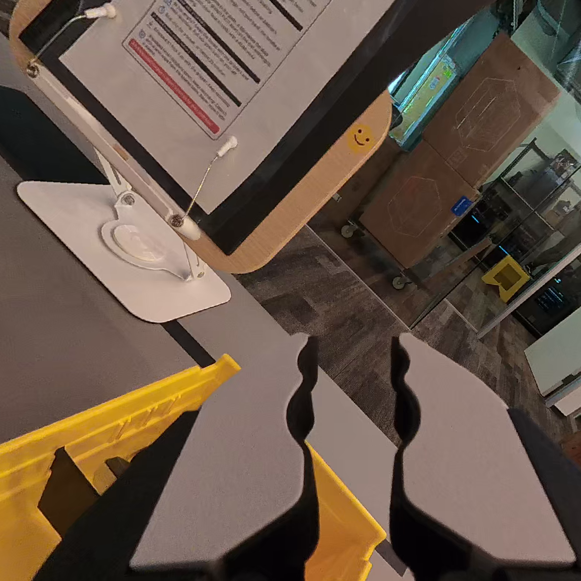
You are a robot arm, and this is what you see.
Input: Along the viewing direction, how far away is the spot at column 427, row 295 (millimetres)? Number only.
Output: 3648
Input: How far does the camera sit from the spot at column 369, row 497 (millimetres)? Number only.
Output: 465
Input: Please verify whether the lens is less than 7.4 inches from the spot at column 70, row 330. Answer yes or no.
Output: no
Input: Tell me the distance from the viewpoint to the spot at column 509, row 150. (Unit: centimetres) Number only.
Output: 265.9
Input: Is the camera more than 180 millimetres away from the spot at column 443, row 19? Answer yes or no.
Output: yes
